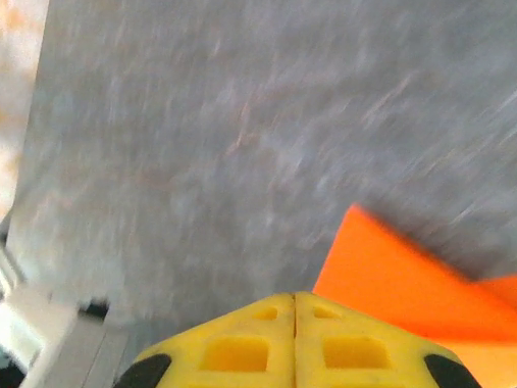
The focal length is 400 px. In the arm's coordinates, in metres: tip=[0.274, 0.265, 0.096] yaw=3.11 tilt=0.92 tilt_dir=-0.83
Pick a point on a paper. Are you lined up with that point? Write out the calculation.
Paper: pixel (415, 288)
Spot straight below the gripper: (415, 284)
Error right in the image ≈ -0.001 m
Error up in the image ≈ -0.001 m
Image right, in the arm's axes = (cos(yaw), sin(yaw)) = (cos(3.11), sin(3.11)) = (-1.000, 0.032)
Image up, in the arm's axes = (-sin(yaw), cos(yaw)) = (-0.032, -1.000)
Move = error right * image right + error up * image up = -0.001 * (-1.000, 0.032) + (-0.001) * (-0.032, -1.000) = (0.001, 0.001) m
New position = tip + move = (0.274, 0.265) + (0.001, 0.001) = (0.275, 0.266) m
Length of the move = sqrt(0.001^2 + 0.001^2) = 0.001 m
Lined up (within 0.02 m)? 0.001 < 0.02, so yes
